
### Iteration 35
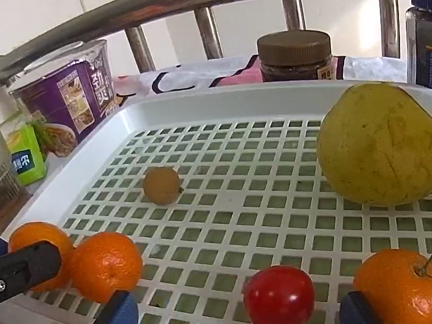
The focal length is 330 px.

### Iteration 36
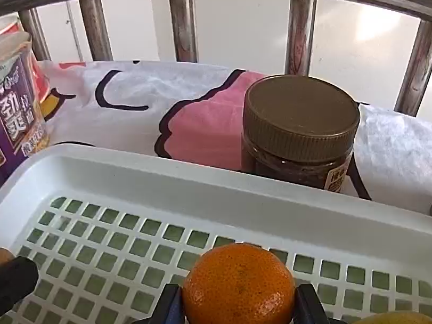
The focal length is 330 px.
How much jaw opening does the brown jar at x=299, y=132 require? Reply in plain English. From the image, the width of the brown jar at x=299, y=132 is estimated at 2.5 inches.
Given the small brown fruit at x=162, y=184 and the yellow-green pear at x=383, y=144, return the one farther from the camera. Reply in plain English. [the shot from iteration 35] Comparing the small brown fruit at x=162, y=184 with the yellow-green pear at x=383, y=144, the object at greater depth is the small brown fruit.
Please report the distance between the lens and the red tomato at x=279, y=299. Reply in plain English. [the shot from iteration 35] In camera coordinates, the red tomato at x=279, y=299 has a depth of 4.9 inches.
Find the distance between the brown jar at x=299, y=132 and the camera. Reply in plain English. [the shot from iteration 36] As far as I can tell, the brown jar at x=299, y=132 is 6.5 inches from the camera.
